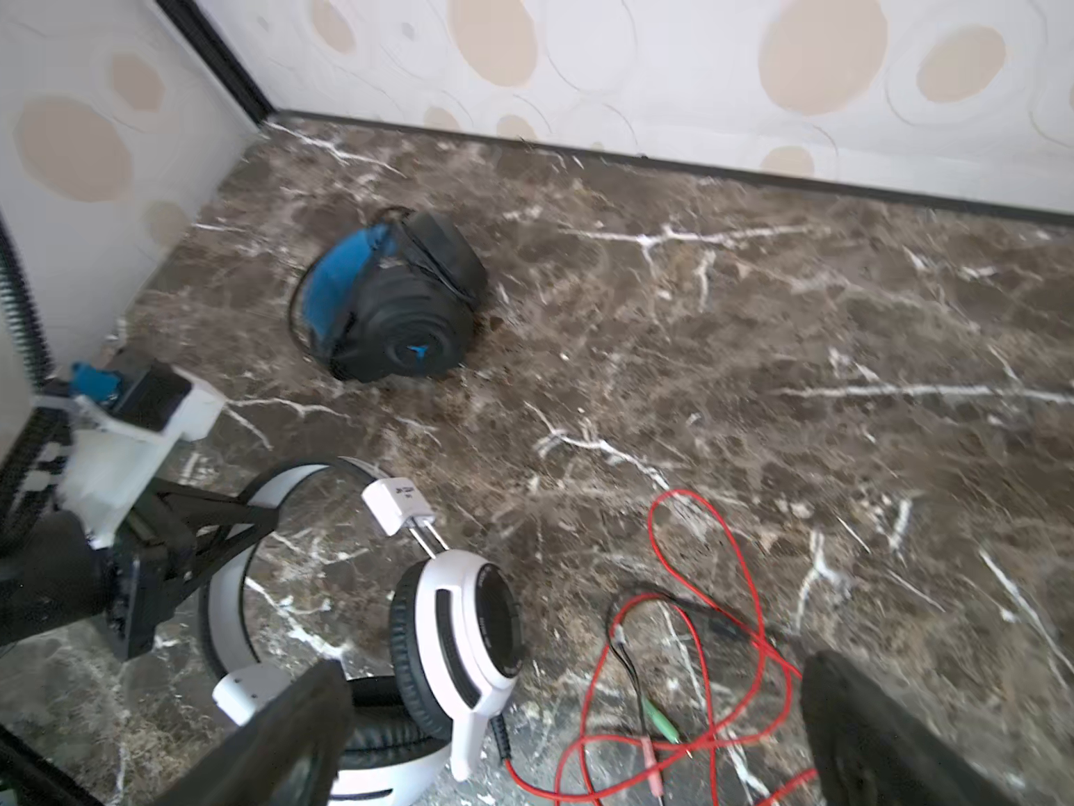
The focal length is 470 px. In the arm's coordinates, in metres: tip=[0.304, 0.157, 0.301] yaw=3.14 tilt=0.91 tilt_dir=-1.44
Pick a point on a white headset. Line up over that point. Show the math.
White headset: pixel (429, 708)
Spot straight below the gripper: (641, 650)
Gap right in the image ≈ -0.111 m
Gap up in the image ≈ -0.024 m
Image right, in the arm's axes = (cos(yaw), sin(yaw)) = (cos(3.14), sin(3.14)) = (-1.000, 0.002)
Image up, in the arm's axes = (-sin(yaw), cos(yaw)) = (-0.002, -1.000)
Move = gap right × image right + gap up × image up = -0.111 × (-1.000, 0.002) + (-0.024) × (-0.002, -1.000) = (0.111, 0.024) m
Target = tip + move = (0.304, 0.157) + (0.111, 0.024) = (0.415, 0.181) m
Distance to move = √(0.111² + 0.024²) = 0.114 m
Lined up before the move (within 0.02 m)? 0.114 ≥ 0.02, so no
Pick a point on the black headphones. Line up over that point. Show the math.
Black headphones: pixel (392, 291)
Spot straight below the gripper: (641, 650)
Gap right in the image ≈ -0.187 m
Gap up in the image ≈ 0.259 m
Image right, in the arm's axes = (cos(yaw), sin(yaw)) = (cos(3.14), sin(3.14)) = (-1.000, 0.002)
Image up, in the arm's axes = (-sin(yaw), cos(yaw)) = (-0.002, -1.000)
Move = gap right × image right + gap up × image up = -0.187 × (-1.000, 0.002) + 0.259 × (-0.002, -1.000) = (0.186, -0.259) m
Target = tip + move = (0.304, 0.157) + (0.186, -0.259) = (0.490, -0.102) m
Distance to move = √(0.186² + (-0.259)²) = 0.319 m
Lined up before the move (within 0.02 m)? 0.319 ≥ 0.02, so no
